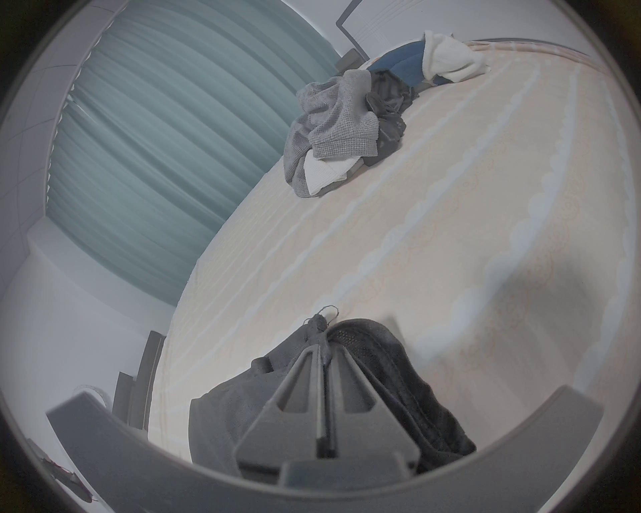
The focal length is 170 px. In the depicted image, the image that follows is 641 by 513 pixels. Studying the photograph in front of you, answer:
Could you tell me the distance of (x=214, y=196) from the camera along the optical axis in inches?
51.96

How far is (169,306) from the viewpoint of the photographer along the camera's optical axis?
1.868 m

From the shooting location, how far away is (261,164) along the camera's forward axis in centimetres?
126.4

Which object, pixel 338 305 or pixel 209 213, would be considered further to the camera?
pixel 209 213

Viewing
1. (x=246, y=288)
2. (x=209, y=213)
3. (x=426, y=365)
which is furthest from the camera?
(x=209, y=213)

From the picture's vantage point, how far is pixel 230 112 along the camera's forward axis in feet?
3.133

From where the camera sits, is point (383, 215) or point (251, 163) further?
point (251, 163)

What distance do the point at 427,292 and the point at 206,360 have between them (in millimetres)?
355

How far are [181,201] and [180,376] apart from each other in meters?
1.509

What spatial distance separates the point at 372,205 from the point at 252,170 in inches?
55.72

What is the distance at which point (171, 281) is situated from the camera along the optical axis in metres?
1.700

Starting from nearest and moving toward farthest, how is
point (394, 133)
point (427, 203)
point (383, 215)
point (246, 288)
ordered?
point (427, 203)
point (383, 215)
point (394, 133)
point (246, 288)

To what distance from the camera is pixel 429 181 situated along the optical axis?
0.446ft

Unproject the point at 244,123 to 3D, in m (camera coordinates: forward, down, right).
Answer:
(1.038, -1.000, -0.572)

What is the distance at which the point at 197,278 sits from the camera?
802 mm

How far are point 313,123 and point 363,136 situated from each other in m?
0.103

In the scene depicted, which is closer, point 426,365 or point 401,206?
point 426,365

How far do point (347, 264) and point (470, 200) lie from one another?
0.114 metres

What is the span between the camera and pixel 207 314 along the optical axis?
36.7 centimetres

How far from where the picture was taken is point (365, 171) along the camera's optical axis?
21.8 centimetres

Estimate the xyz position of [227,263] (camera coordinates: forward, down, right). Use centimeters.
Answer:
(45.4, 1.9, -26.1)

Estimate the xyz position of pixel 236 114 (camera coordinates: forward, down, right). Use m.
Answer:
(0.978, -1.059, -0.619)

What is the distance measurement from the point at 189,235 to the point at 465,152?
196.5 cm
